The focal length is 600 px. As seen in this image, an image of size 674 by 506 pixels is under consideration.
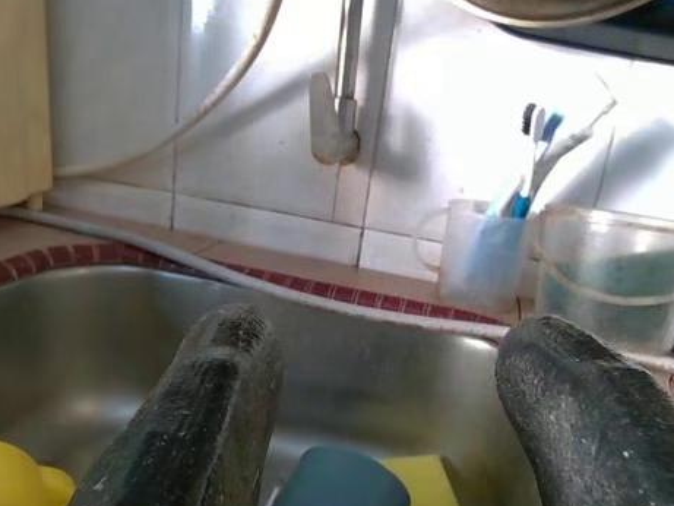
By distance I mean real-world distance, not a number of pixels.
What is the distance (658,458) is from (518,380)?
0.036m

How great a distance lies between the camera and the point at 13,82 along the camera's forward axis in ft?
1.627

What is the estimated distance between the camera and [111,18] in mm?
543

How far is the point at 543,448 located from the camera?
0.277ft

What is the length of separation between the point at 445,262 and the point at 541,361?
15.14 inches

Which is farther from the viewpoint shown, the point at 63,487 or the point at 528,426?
the point at 63,487

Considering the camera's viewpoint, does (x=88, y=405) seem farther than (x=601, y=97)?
Yes

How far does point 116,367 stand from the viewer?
493 mm

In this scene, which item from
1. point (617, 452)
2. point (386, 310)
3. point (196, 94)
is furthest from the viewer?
point (196, 94)

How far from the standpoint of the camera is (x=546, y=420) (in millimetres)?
83

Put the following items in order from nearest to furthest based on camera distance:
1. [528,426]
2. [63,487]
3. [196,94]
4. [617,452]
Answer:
[617,452], [528,426], [63,487], [196,94]

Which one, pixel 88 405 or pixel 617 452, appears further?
pixel 88 405

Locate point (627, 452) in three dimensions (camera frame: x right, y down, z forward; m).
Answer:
(0.032, 0.022, 0.062)

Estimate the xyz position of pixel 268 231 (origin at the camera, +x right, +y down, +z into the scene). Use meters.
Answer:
(-0.064, -0.019, 0.551)

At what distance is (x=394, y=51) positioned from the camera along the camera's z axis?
1.609 feet

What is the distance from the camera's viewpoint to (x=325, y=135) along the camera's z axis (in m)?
0.447

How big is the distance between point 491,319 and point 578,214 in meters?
0.105

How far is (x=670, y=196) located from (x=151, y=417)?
494mm

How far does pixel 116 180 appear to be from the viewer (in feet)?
1.890

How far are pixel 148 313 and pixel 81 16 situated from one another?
280 millimetres

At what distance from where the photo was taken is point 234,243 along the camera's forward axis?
0.554 metres

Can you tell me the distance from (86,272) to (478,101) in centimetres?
34.4

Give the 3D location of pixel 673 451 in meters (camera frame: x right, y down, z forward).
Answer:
(0.035, 0.021, 0.059)
